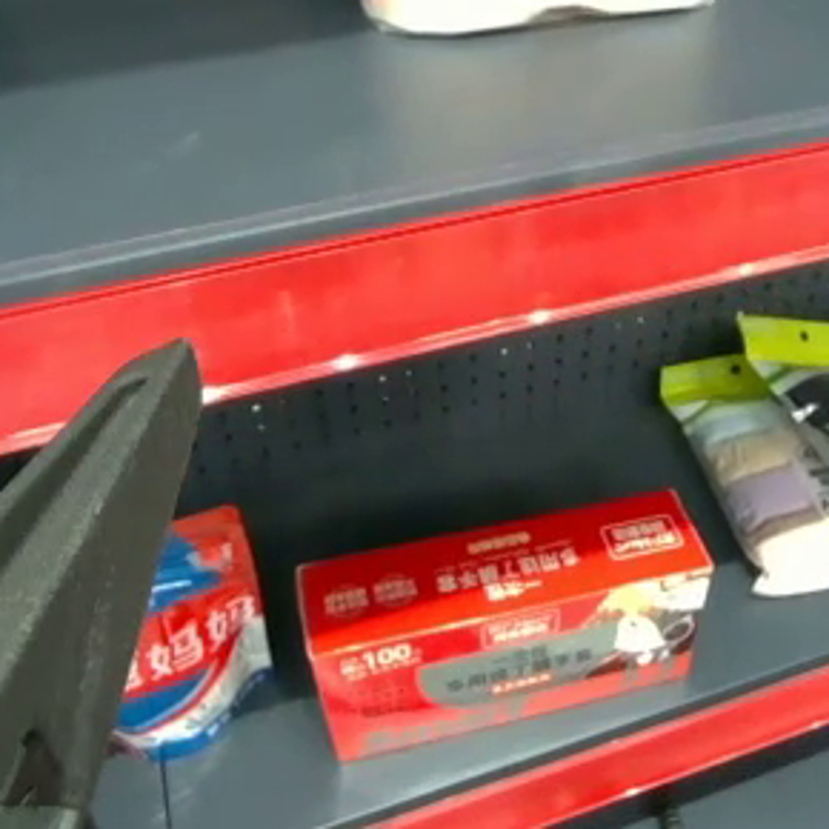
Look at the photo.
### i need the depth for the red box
51.9 cm.

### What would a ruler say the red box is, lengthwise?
23.1 cm.

